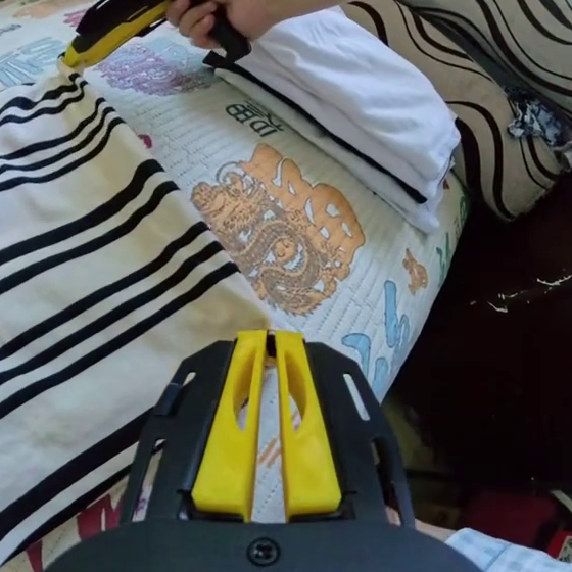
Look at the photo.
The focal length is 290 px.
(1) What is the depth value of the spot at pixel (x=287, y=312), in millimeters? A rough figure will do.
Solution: 164 millimeters
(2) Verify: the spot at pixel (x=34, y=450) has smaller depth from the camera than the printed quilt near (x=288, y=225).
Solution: yes
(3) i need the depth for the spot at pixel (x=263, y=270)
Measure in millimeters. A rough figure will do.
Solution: 166 millimeters
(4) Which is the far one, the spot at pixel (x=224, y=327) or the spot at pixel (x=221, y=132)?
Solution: the spot at pixel (x=221, y=132)
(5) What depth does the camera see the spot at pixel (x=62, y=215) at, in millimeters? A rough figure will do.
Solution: 120 millimeters
